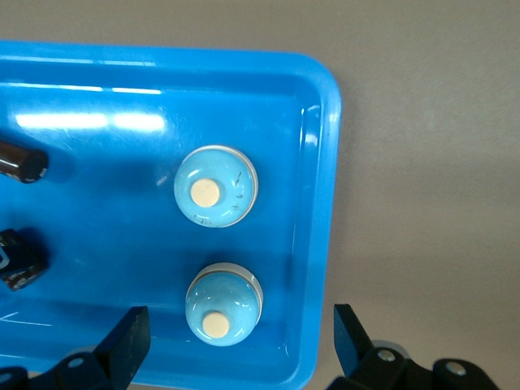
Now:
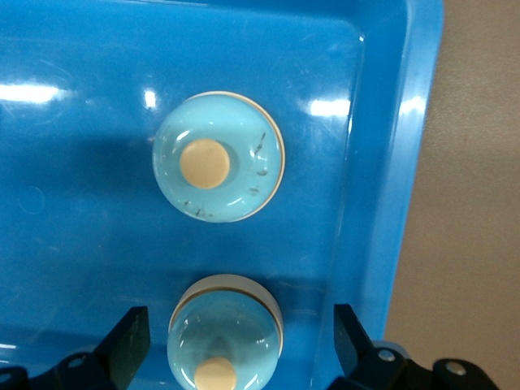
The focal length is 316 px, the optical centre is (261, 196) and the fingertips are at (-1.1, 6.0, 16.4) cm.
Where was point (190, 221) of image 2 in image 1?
[198, 227]
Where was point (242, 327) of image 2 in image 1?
[233, 295]
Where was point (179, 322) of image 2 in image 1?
[193, 293]
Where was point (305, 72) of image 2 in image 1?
[269, 131]
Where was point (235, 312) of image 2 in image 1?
[228, 285]
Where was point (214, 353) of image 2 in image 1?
[215, 310]
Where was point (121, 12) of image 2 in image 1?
[151, 97]
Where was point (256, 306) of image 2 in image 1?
[242, 282]
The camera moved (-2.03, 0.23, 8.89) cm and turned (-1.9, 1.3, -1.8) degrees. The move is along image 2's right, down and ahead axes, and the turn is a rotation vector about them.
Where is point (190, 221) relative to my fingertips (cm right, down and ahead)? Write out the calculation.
Same point in image 1: (198, 227)
Lens distortion: small
Corrected for the turn = (198, 227) rotated by (1.9, -1.3, 1.8) degrees = (190, 214)
Disparity in y = 214 - 221 = -7 px, too small to triangulate
Depth by eye ~ 17.6 cm
Right of the camera = (x - centre x) * depth / focal length = (190 - 261) * 17.6 / 316 = -4.0 cm
Down from the camera = (y - centre y) * depth / focal length = (221 - 196) * 17.6 / 316 = 1.4 cm
From the fingertips = (right, down, depth) - fingertips = (-4.0, 1.4, 17.6) - (-1.1, 6.0, 16.4) = (-2.9, -4.6, 1.2) cm
Would the fingertips close on that exact spot? no
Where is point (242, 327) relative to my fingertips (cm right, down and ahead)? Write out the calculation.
Same point in image 1: (233, 295)
Lens distortion: small
Corrected for the turn = (233, 295) rotated by (1.9, -1.3, 1.8) degrees = (223, 283)
Disparity in y = 283 - 327 = -44 px
Pixels from centre = 283 - 196 = 87 px
Depth = (focal length * move down - pixels from centre * move ahead) / disparity = (316 * 0.23 - 87 * 8.89) / (-44) = (72.68 - 773.43) / (-44) = -700.75 / (-44) = 15.9 cm
Right of the camera = (x - centre x) * depth / focal length = (242 - 261) * 15.9 / 316 = -1.0 cm
Down from the camera = (y - centre y) * depth / focal length = (327 - 196) * 15.9 / 316 = 6.6 cm
From the fingertips = (right, down, depth) - fingertips = (-1.0, 6.6, 15.9) - (-1.1, 6.0, 16.4) = (0.1, 0.6, -0.5) cm
Would the fingertips close on that exact spot? yes
